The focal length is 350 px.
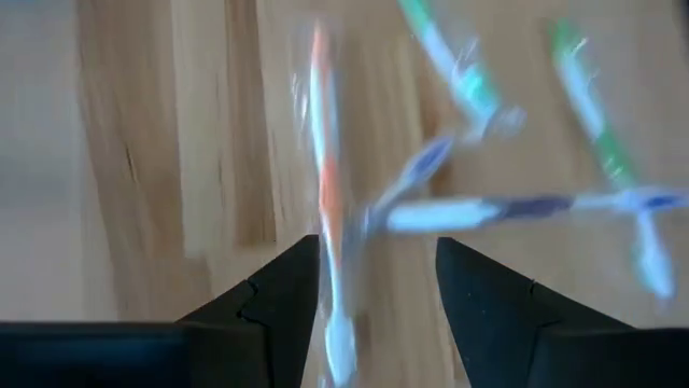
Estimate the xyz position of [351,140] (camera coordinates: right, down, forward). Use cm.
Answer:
(0.3, -3.3, 20.1)

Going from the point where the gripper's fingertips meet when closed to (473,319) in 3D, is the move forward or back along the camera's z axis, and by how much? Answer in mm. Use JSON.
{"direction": "back", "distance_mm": 28}

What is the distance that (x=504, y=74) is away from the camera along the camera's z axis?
0.760 ft

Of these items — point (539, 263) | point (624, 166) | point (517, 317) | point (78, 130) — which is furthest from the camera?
point (624, 166)

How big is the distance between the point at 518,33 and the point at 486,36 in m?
0.026

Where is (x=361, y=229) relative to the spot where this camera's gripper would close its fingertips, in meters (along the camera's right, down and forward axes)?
(-0.002, -0.002, 0.087)

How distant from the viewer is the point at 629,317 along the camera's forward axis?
9.14 inches

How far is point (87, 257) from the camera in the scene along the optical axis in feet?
0.534

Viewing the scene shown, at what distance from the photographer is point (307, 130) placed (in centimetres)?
19.6

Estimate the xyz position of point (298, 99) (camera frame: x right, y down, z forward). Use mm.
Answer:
(-27, -55, 197)

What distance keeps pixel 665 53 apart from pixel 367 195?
0.896ft

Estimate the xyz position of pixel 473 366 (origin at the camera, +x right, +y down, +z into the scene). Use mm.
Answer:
(30, 40, 83)

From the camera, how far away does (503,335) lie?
69mm

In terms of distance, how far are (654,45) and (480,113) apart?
6.85 inches

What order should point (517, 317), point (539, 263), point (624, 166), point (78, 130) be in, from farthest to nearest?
point (624, 166) > point (539, 263) > point (78, 130) > point (517, 317)

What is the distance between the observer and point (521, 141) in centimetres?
22.9

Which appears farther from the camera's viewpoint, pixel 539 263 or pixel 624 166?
pixel 624 166

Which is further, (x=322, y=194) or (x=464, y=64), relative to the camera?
(x=464, y=64)

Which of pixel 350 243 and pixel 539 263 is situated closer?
pixel 350 243

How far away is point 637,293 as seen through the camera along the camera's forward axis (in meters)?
0.237

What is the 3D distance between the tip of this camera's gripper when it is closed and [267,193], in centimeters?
9.6

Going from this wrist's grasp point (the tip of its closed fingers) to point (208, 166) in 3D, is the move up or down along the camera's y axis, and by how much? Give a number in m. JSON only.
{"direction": "up", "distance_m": 0.035}

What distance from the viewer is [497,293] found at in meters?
0.071

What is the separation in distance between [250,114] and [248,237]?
6.6 cm

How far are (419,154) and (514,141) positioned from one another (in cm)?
6.9

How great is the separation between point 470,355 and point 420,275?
4.67 inches

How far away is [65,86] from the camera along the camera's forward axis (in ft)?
0.556
